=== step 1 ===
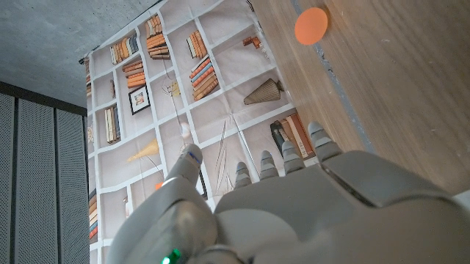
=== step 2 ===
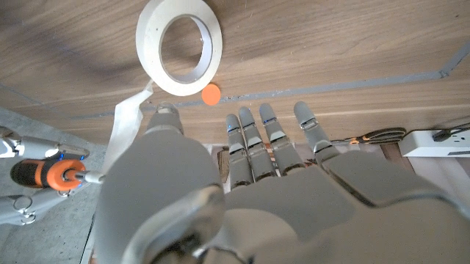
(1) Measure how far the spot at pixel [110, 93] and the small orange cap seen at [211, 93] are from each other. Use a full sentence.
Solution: Measured in 3D, the distance from the spot at pixel [110, 93] to the small orange cap seen at [211, 93] is 308 mm.
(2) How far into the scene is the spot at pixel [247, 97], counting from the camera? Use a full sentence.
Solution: The spot at pixel [247, 97] is at a depth of 387 mm.
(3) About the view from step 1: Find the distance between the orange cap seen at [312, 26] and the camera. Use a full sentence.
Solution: Seen from the camera, the orange cap seen at [312, 26] lies at a depth of 226 mm.
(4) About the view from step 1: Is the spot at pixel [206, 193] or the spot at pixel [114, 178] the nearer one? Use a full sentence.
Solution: In the depth comparison of the spot at pixel [206, 193] and the spot at pixel [114, 178], the closer one is the spot at pixel [206, 193].
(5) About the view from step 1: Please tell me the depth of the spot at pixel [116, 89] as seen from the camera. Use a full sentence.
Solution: The camera sees the spot at pixel [116, 89] at a depth of 723 mm.
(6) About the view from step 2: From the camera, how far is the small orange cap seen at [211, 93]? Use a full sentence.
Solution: Looking through the camera, the small orange cap seen at [211, 93] is about 352 mm away.
